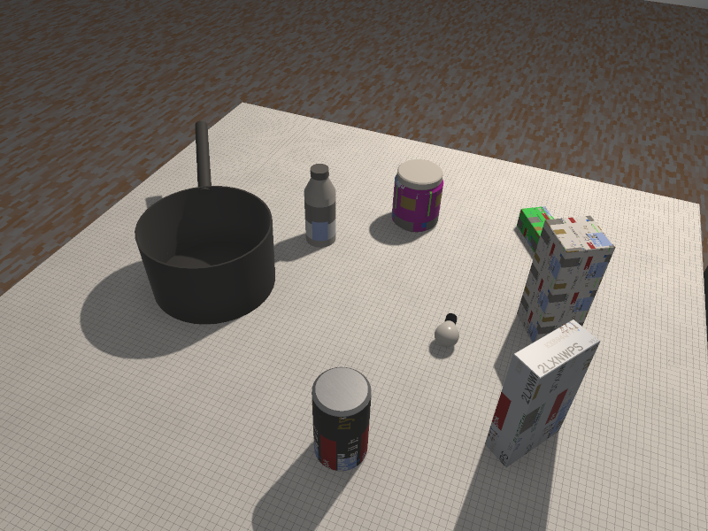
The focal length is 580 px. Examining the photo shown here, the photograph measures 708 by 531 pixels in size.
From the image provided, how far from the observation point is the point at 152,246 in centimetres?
91.7

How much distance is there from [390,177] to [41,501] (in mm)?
807

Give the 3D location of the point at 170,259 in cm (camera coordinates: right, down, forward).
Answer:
(-30.6, -1.0, 97.1)

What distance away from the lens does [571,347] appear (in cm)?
62.2

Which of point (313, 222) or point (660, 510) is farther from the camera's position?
point (313, 222)

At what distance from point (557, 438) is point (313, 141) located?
810 mm

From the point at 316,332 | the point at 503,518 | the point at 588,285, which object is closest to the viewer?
the point at 503,518

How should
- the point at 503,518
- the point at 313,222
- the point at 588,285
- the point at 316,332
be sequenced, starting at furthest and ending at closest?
the point at 313,222 > the point at 316,332 > the point at 588,285 > the point at 503,518

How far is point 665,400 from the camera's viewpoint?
78.7 centimetres

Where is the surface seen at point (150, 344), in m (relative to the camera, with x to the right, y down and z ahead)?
(-0.292, 0.114, 0.839)

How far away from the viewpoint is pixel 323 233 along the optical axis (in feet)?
3.245

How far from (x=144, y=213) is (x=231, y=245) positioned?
0.167 m

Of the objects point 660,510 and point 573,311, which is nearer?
point 660,510

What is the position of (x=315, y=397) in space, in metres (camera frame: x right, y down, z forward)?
(-0.042, 0.144, 0.633)

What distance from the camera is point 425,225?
3.388 ft

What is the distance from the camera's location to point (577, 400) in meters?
0.784

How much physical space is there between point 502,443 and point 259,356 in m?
0.348

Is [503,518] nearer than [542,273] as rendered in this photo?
Yes

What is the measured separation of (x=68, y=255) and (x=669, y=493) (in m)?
0.945

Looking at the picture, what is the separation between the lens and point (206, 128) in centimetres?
103.4

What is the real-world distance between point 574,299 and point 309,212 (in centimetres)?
43.5

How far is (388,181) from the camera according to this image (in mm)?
1167

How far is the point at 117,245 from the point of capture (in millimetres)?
1001
